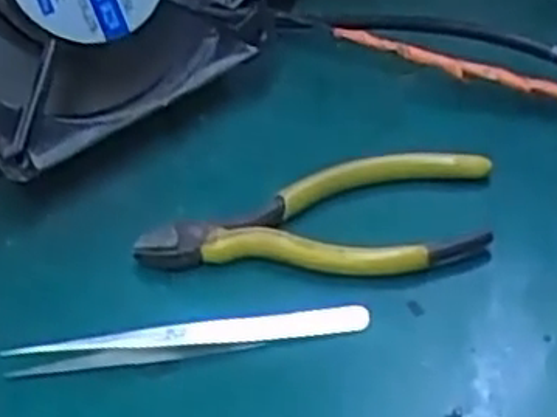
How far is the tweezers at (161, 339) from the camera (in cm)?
28.8
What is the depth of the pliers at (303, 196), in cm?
32.1
